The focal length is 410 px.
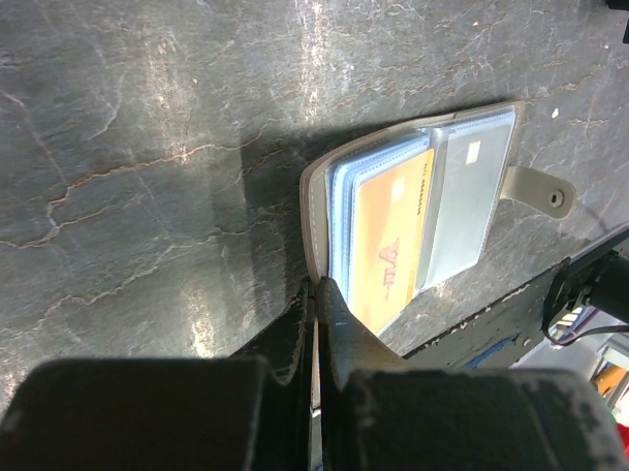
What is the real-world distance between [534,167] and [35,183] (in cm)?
27.1

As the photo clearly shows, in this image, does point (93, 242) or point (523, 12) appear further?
point (523, 12)

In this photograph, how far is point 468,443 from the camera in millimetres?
30

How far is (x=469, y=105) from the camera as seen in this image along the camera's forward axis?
7.65 inches

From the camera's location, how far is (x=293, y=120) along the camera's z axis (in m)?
0.14

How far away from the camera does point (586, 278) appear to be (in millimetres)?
423

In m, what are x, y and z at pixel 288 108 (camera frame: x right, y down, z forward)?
(-0.009, -0.043, 0.137)

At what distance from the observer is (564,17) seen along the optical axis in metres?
0.21

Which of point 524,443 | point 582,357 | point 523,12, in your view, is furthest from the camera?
point 582,357

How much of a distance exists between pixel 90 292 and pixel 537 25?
0.23 metres

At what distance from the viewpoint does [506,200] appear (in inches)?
10.26

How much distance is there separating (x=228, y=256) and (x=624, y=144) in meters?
0.37

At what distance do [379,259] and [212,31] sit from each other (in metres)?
0.11

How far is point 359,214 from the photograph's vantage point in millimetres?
152

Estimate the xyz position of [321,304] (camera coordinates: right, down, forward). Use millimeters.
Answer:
(2, 20, 117)

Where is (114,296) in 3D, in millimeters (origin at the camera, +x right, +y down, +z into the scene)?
(-64, 20, 129)

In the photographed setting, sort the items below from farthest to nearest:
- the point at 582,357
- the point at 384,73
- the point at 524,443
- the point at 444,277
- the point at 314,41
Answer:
the point at 582,357 > the point at 444,277 > the point at 384,73 > the point at 314,41 > the point at 524,443

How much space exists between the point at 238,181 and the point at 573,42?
21.6cm

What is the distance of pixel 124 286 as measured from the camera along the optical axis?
13.0cm

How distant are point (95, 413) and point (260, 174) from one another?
0.381 ft

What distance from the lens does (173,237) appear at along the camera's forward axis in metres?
0.13
